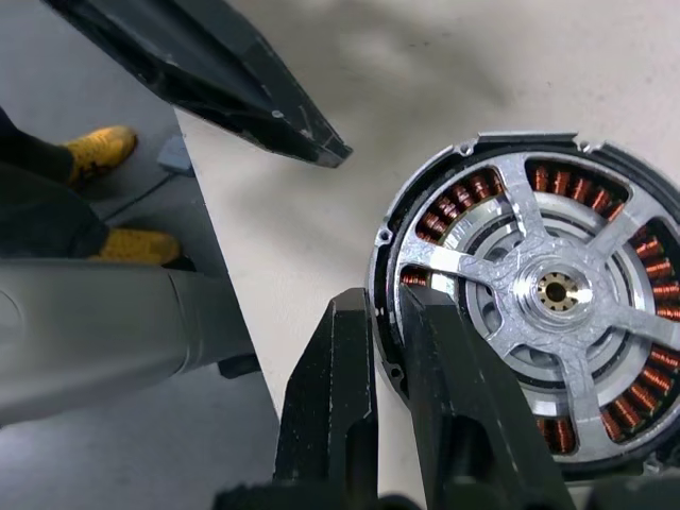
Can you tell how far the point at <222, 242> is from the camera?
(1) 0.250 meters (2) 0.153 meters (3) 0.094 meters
2
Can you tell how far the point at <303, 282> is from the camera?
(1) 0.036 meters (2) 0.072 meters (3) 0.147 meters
3
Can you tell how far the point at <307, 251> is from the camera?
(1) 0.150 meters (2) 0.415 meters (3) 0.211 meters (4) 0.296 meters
1
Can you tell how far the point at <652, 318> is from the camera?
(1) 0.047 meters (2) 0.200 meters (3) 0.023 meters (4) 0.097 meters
4
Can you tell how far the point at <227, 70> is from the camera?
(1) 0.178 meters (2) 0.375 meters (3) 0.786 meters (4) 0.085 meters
4
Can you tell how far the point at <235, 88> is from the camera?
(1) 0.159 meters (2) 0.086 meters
2
